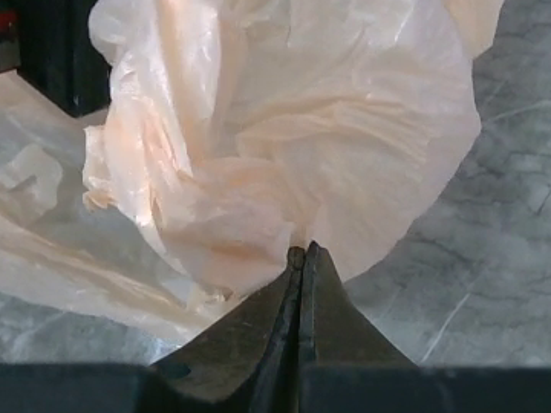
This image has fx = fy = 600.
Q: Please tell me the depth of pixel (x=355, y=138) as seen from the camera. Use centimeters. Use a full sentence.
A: In camera coordinates, pixel (x=355, y=138) has a depth of 17.1 cm.
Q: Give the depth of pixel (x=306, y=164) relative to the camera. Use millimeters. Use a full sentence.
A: Pixel (x=306, y=164) sits 171 mm from the camera.
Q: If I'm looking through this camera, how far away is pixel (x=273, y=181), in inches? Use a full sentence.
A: In this image, the depth of pixel (x=273, y=181) is roughly 6.3 in.
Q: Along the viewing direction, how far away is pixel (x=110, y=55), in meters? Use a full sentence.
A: Pixel (x=110, y=55) is at a depth of 0.157 m.
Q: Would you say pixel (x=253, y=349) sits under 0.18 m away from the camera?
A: yes
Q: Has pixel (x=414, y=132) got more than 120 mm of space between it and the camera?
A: yes
